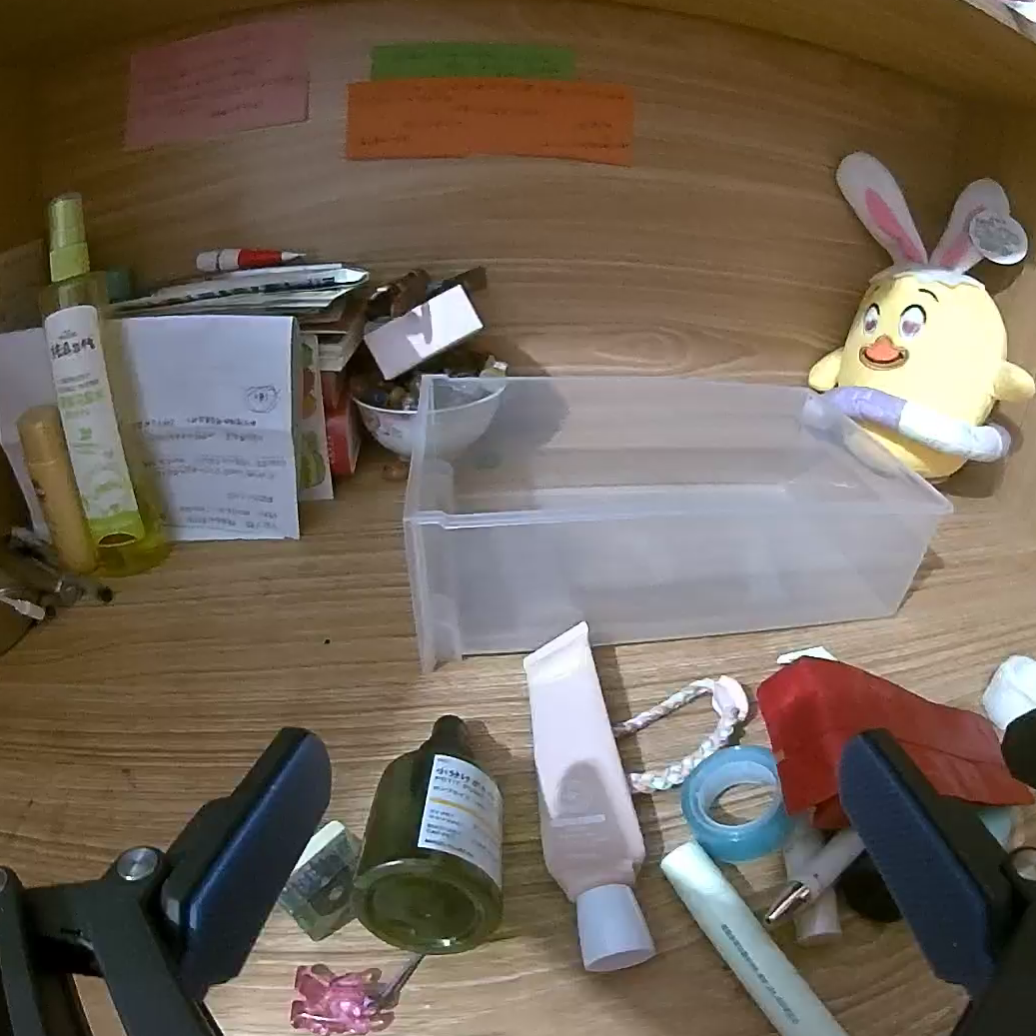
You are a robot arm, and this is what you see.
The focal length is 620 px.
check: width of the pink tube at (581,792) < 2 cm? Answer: no
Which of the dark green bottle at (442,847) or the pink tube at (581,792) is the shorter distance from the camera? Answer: the dark green bottle
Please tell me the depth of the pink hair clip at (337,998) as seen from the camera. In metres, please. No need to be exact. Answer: 0.14 m
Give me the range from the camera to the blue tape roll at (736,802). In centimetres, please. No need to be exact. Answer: 21 cm
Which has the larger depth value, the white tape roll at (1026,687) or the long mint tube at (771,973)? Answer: the white tape roll
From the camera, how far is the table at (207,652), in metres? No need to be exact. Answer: 0.25 m
